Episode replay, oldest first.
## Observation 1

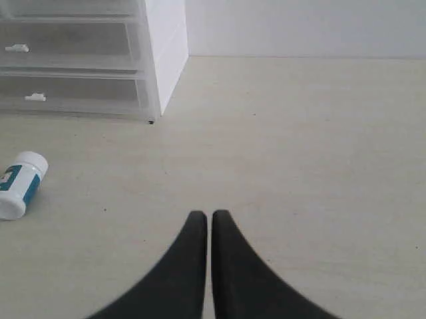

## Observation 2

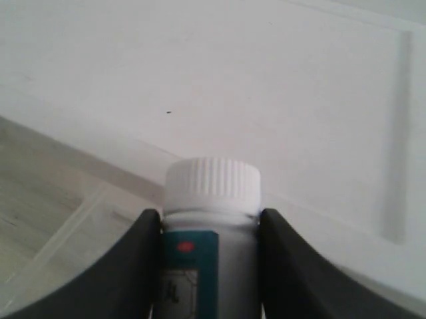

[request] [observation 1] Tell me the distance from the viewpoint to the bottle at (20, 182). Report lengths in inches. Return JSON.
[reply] {"estimate_in": 13}
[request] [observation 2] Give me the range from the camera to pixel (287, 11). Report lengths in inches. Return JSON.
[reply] {"estimate_in": 11}
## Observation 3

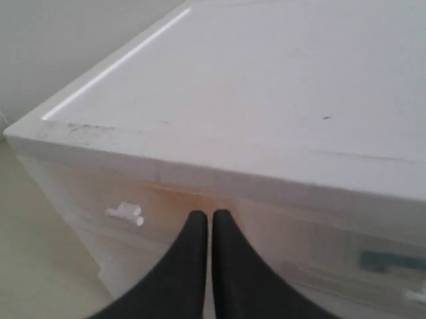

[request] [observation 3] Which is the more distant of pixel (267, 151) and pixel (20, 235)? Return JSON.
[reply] {"estimate": "pixel (20, 235)"}
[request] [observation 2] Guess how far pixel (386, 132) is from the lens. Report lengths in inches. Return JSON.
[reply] {"estimate_in": 7}
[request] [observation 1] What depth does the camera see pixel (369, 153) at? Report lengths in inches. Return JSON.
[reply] {"estimate_in": 16}
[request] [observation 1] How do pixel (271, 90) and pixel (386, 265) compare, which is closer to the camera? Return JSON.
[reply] {"estimate": "pixel (386, 265)"}
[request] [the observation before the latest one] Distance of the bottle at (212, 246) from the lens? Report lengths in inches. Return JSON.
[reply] {"estimate_in": 4}
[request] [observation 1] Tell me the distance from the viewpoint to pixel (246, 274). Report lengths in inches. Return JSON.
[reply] {"estimate_in": 3}
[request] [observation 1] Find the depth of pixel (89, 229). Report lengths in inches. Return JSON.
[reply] {"estimate_in": 13}
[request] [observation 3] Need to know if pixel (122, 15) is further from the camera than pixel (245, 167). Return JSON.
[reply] {"estimate": true}
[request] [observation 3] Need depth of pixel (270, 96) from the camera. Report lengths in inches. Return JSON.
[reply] {"estimate_in": 7}
